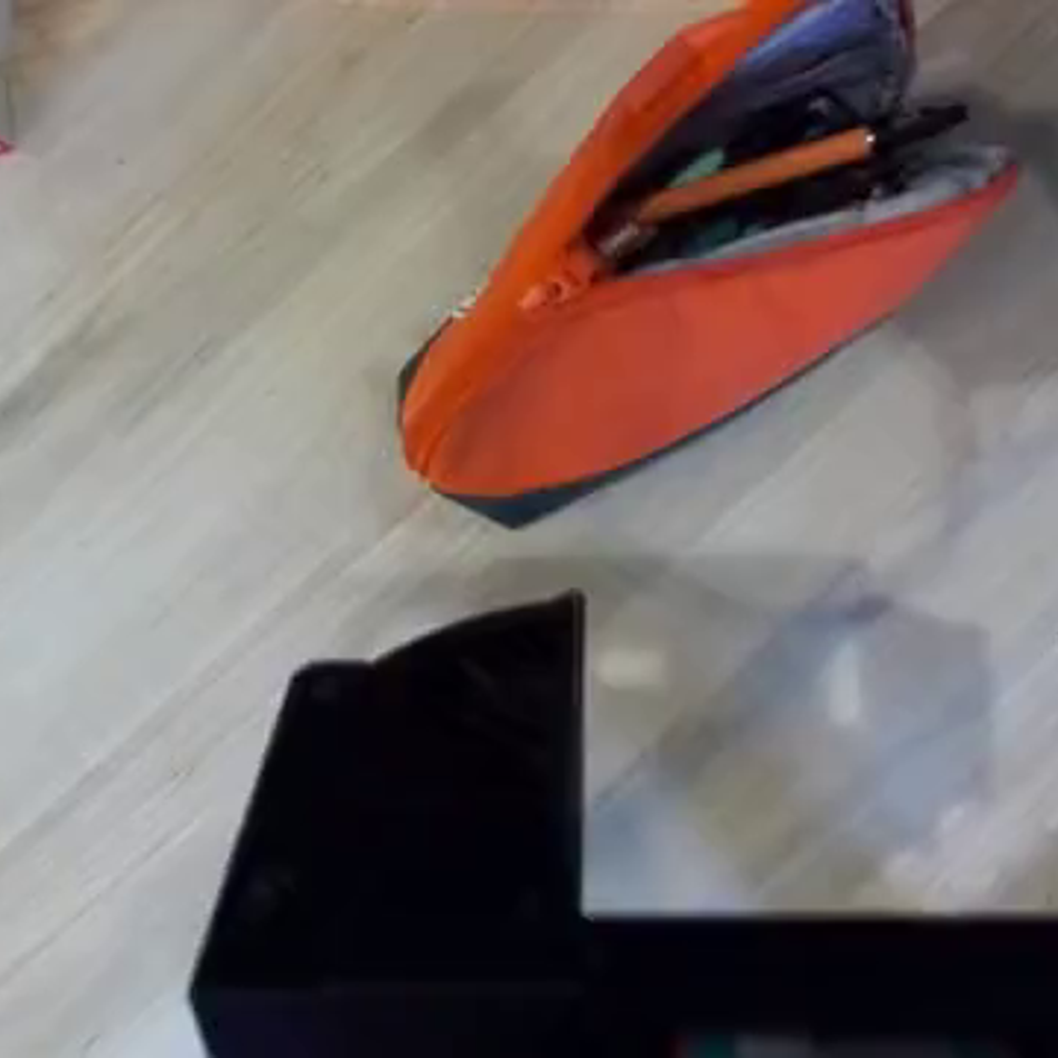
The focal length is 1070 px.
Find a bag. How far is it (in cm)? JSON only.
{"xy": [636, 327], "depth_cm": 34.2}
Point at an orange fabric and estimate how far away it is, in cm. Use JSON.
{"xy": [571, 380], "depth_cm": 35.1}
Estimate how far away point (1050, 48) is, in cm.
42.7
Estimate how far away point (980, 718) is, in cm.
40.5
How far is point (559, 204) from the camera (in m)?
0.331
